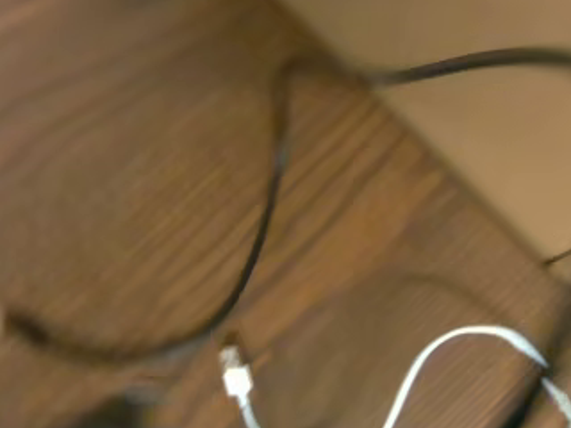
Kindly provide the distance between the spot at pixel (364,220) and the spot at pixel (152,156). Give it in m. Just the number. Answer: 0.142
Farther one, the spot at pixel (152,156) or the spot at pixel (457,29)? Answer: spot at pixel (152,156)
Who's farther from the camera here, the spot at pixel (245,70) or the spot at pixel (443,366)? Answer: spot at pixel (245,70)
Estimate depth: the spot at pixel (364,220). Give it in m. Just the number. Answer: 0.360
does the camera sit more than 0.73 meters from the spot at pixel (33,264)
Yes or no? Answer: No.
